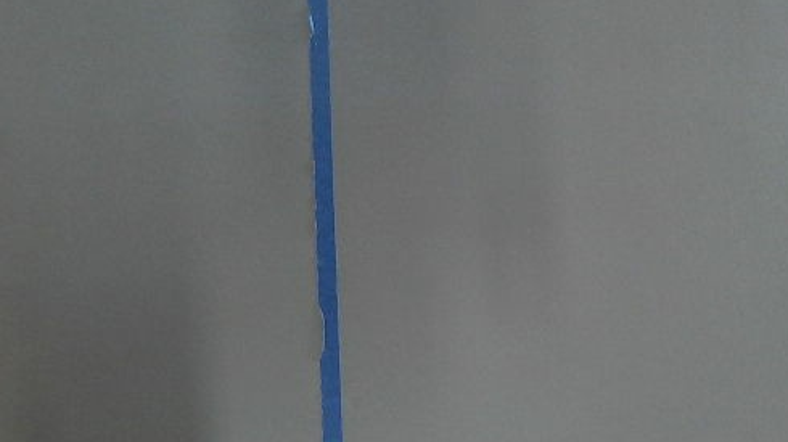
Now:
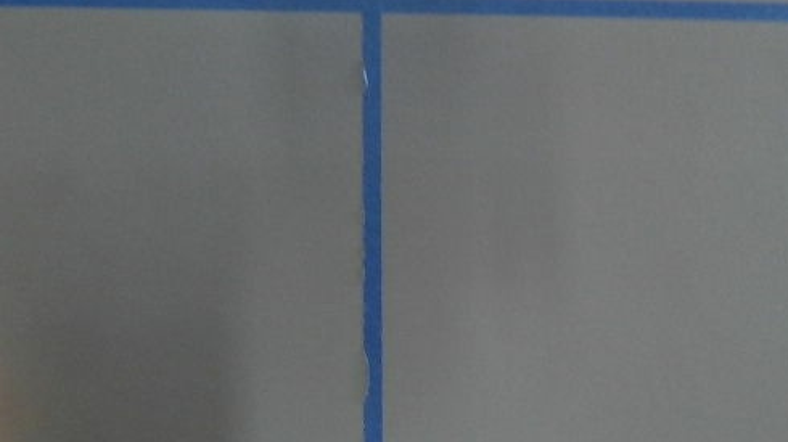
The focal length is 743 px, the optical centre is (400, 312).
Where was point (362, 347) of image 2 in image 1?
[317, 303]
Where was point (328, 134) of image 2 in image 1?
[275, 83]
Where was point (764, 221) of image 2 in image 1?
[728, 161]
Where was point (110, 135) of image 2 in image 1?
[47, 91]
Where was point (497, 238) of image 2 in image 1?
[454, 187]
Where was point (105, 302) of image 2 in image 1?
[48, 265]
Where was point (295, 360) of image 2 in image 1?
[248, 319]
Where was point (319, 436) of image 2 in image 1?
[275, 396]
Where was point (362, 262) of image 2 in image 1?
[315, 215]
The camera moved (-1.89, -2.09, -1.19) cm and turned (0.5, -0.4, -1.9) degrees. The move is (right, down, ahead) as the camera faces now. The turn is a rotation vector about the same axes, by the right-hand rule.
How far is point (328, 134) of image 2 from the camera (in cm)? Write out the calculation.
Match in image 1: (275, 83)
Lens distortion: small
Without the rotation = (275, 83) rotated by (-0.5, 0.4, 1.9) degrees = (288, 86)
Shift in y = 86 − 134 = -48 px
Pixels from centre = 86 − 312 = -226 px
Depth = (focal length × move down − pixels from centre × move ahead) / shift = (743 × (-2.09) − (-226) × (-1.19)) / (-48) = (-1552.87 − 268.94) / (-48) = -1821.81 / (-48) = 38.0 cm
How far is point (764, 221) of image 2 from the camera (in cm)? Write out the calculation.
Match in image 1: (728, 161)
Lens distortion: small
Without the rotation = (728, 161) rotated by (-0.5, 0.4, 1.9) degrees = (738, 178)
Shift in y = 178 − 221 = -43 px
Pixels from centre = 178 − 312 = -134 px
Depth = (focal length × move down − pixels from centre × move ahead) / shift = (743 × (-2.09) − (-134) × (-1.19)) / (-43) = (-1552.87 − 159.46) / (-43) = -1712.33 / (-43) = 39.8 cm
